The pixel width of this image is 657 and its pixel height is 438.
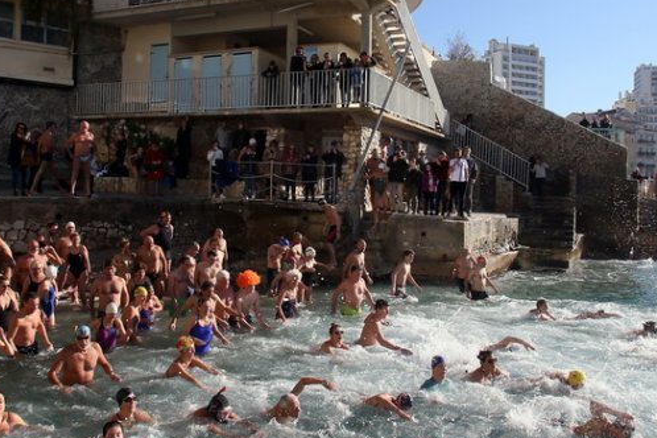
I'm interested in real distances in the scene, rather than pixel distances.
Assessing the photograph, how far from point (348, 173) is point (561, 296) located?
566 cm

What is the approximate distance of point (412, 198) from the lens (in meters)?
18.2

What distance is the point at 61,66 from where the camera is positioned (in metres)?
21.0

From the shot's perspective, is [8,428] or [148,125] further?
[148,125]

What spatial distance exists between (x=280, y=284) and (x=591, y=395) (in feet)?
19.6

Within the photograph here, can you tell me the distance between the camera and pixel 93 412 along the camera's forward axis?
8.25m

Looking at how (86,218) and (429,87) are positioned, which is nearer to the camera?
(86,218)

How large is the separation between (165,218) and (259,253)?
3.02 metres

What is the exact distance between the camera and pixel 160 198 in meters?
16.7

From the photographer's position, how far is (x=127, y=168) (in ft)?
63.1

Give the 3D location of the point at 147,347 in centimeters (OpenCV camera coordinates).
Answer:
(-274, 193, 1111)

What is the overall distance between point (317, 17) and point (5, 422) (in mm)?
14593

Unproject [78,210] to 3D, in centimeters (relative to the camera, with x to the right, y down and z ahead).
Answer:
(-532, -20, 1553)

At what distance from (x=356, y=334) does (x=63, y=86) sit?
532 inches

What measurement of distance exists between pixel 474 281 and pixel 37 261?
8.56m

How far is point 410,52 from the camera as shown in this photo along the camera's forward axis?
1978 cm

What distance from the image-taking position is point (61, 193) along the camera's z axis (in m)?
16.9

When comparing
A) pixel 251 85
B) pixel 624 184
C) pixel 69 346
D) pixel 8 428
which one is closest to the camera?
pixel 8 428

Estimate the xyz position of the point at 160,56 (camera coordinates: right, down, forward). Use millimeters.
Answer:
(-4923, -4800, 21141)

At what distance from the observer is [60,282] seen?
542 inches

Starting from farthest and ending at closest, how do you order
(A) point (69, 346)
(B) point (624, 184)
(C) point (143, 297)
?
(B) point (624, 184)
(C) point (143, 297)
(A) point (69, 346)

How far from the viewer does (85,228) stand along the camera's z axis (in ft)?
51.3

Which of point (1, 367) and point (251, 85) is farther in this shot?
point (251, 85)
